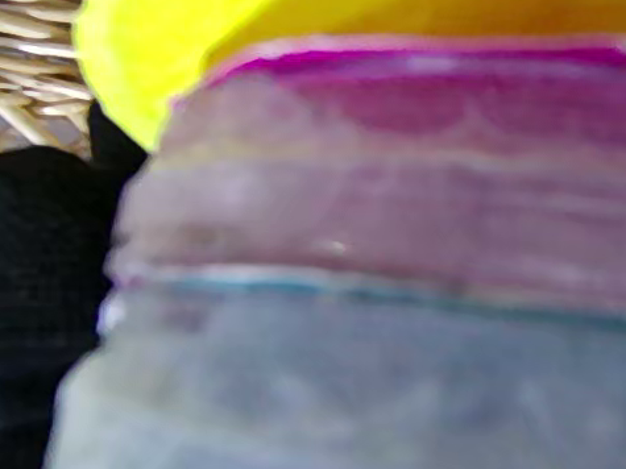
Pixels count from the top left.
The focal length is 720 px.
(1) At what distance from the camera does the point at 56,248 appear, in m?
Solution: I'd estimate 0.087 metres.
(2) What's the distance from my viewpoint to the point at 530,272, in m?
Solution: The point at 530,272 sits about 0.048 metres away.
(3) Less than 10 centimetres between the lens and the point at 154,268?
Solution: yes
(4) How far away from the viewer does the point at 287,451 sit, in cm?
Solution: Looks like 5.2 centimetres.
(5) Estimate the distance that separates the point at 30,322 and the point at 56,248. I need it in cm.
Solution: The distance is about 0.8 centimetres.
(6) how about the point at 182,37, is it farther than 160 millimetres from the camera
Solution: no
